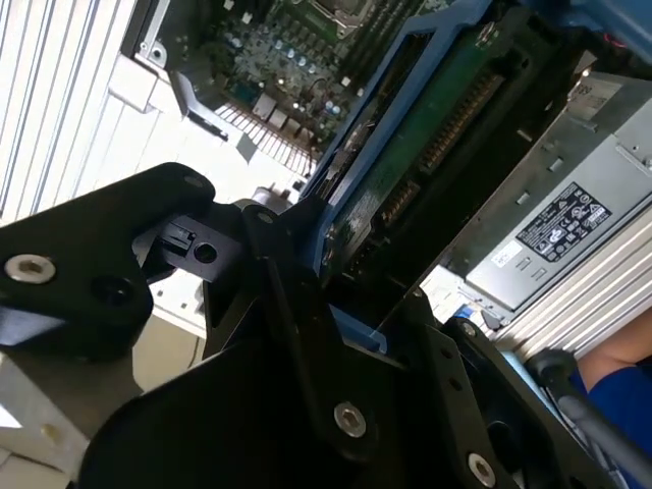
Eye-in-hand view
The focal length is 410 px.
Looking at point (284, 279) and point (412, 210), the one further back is point (412, 210).
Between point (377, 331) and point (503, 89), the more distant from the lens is point (377, 331).
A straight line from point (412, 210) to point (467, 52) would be 45 mm long.
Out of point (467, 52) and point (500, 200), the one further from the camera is point (500, 200).
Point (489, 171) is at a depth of 106 mm.
